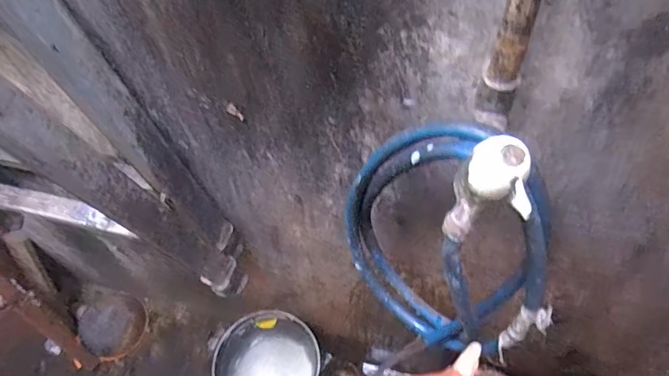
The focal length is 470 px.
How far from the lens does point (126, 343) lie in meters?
1.36

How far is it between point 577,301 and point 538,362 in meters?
0.42

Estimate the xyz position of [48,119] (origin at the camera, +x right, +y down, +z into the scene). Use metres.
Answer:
(-0.241, -0.058, 0.412)

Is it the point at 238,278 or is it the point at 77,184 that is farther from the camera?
the point at 238,278

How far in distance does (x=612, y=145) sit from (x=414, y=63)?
18.8 centimetres

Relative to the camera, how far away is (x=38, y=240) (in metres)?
1.20

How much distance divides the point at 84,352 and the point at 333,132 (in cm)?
122.3

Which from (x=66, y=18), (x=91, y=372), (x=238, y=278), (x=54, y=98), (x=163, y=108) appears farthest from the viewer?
(x=91, y=372)

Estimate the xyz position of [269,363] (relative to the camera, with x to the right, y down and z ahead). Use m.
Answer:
(-0.165, 0.452, 1.202)

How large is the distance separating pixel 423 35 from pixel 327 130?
0.540 ft

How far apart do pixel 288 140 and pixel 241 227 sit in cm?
26.5

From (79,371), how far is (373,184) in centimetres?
126.8

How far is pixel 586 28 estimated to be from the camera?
332 mm

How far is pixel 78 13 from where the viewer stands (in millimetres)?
449

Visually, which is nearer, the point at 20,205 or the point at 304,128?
the point at 304,128

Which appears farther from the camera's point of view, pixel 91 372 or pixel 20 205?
pixel 91 372

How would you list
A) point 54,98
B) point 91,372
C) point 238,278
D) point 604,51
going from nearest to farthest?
point 604,51, point 54,98, point 238,278, point 91,372

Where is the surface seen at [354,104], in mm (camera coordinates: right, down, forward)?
(20, -81, 465)

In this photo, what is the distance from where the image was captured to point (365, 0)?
365 mm

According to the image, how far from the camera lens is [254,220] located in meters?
0.74

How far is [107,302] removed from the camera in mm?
1368

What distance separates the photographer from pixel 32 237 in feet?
3.88

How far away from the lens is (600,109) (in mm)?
383
